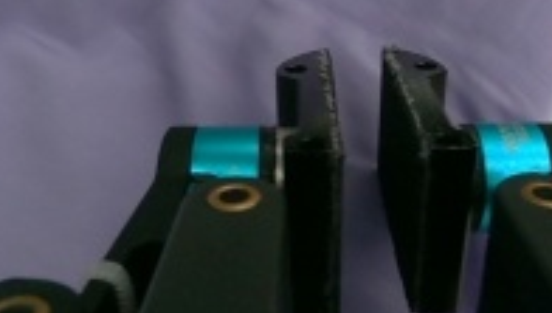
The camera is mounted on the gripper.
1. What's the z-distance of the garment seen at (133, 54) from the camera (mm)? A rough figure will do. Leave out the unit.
163
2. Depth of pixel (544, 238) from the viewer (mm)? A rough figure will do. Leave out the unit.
66
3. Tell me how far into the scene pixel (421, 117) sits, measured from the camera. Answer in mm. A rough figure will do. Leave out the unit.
90
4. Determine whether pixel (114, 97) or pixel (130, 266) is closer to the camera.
pixel (130, 266)
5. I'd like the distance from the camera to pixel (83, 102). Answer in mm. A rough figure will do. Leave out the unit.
157
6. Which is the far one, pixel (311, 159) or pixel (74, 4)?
pixel (74, 4)
